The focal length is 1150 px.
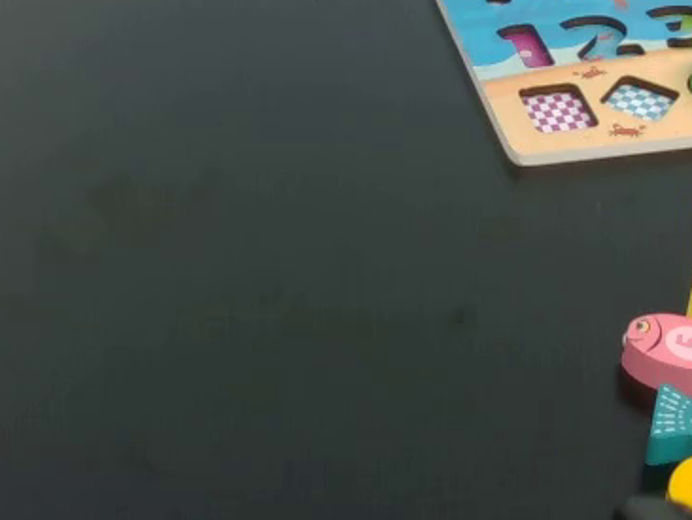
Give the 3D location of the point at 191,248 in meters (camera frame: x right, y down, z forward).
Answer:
(-0.060, -0.004, 0.442)

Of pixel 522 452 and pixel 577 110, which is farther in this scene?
pixel 577 110

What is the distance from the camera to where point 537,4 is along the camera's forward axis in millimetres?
584

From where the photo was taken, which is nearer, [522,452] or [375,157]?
[522,452]

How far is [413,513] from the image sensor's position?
0.341 meters

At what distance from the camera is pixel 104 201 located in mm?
467

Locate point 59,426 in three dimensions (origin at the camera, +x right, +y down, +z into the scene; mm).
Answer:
(-93, 54, 368)

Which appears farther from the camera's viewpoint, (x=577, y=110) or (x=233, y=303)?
(x=577, y=110)

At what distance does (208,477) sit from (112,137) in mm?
207

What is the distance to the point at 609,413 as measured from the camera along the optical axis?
0.371 m

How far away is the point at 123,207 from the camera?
464mm

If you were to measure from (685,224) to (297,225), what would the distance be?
0.146m

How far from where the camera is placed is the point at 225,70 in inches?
21.58

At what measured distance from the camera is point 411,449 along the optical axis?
360 millimetres

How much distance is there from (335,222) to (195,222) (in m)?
0.056

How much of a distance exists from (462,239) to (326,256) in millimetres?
52

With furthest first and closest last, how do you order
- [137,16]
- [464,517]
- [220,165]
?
1. [137,16]
2. [220,165]
3. [464,517]

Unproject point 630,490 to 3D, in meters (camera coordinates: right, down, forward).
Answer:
(0.084, 0.068, 0.347)

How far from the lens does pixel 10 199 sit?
46.9 cm

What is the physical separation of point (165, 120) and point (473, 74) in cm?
14.2

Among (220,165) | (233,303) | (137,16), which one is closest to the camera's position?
(233,303)

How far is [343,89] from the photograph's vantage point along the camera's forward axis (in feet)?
1.743
